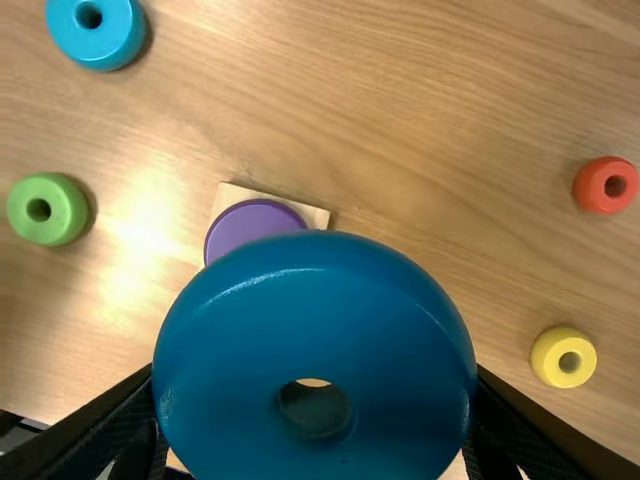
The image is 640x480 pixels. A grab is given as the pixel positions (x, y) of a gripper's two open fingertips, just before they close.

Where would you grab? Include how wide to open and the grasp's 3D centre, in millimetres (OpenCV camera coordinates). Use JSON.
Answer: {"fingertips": [[530, 386], [582, 318]], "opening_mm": 71, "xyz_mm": [202, 93, 320]}

